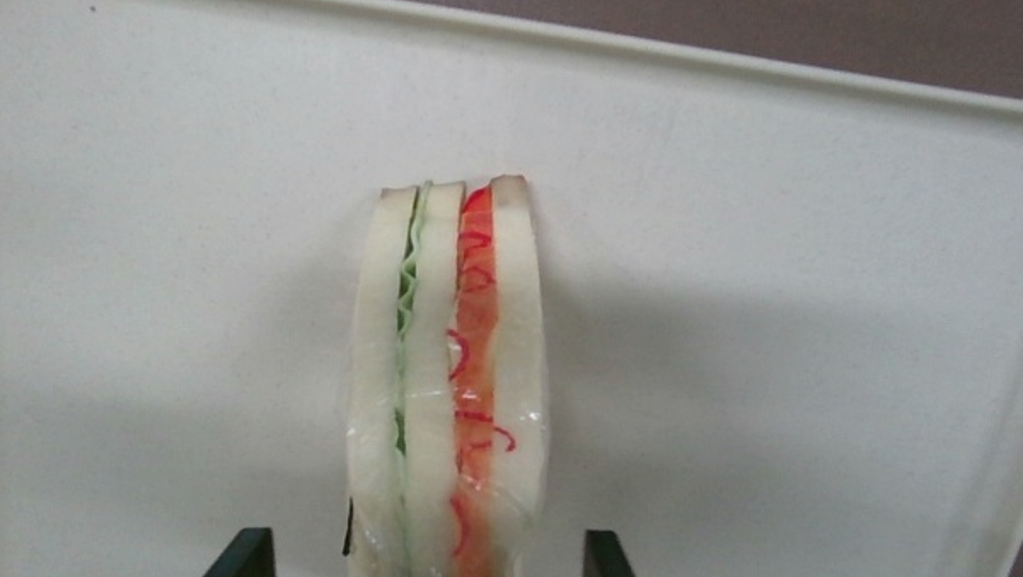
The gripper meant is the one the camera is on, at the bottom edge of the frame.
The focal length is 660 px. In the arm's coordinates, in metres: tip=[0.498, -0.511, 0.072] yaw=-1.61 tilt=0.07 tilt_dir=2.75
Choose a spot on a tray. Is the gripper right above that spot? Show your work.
Tray: pixel (781, 248)
Where the gripper would land: (433, 550)
Error right in the picture ≈ 0.107 m
Error up in the picture ≈ 0.068 m
Picture right, in the arm's axes = (cos(yaw), sin(yaw)) = (cos(-1.61), sin(-1.61)) = (-0.039, -0.999)
Picture up, in the arm's axes = (-sin(yaw), cos(yaw)) = (0.999, -0.039)
Move = error right × picture right + error up × picture up = 0.107 × (-0.039, -0.999) + 0.068 × (0.999, -0.039) = (0.064, -0.110) m
Goal = tip + move = (0.498, -0.511) + (0.064, -0.110) = (0.562, -0.621) m
Distance to move = √(0.064² + (-0.110)²) = 0.127 m
Lined up (within 0.02 m)? 0.127 ≥ 0.02, so no
